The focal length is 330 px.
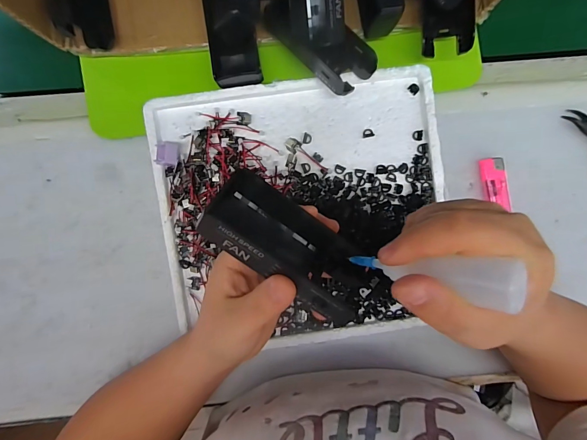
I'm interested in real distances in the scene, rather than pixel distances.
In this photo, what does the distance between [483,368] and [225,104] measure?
38.1 centimetres

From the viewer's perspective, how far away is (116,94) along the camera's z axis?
32.8 cm

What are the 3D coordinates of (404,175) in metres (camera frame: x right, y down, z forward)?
(0.110, -0.044, 0.325)

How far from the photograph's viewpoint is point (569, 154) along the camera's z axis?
33.8cm

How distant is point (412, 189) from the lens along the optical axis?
0.326m

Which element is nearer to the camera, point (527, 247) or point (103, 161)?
point (527, 247)

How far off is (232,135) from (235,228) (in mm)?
165

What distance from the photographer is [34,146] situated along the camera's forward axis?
339 millimetres

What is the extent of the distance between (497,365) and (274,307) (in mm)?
301

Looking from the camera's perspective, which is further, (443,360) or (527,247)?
(443,360)

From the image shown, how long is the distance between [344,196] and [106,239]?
246 mm

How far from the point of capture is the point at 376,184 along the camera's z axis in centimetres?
32.4

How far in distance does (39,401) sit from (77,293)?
0.122m

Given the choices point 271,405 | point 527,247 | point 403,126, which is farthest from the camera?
point 403,126

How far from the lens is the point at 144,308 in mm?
346

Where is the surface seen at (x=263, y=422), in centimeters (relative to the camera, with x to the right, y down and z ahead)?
(-2.1, 14.6, 23.9)

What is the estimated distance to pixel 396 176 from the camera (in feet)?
1.065

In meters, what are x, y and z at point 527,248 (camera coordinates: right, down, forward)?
(0.106, 0.013, 0.149)

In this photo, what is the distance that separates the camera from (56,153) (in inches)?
13.45

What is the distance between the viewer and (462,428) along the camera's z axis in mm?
219

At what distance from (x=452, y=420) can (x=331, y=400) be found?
0.083 meters

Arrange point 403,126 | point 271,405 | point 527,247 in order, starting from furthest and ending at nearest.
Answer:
point 403,126, point 271,405, point 527,247
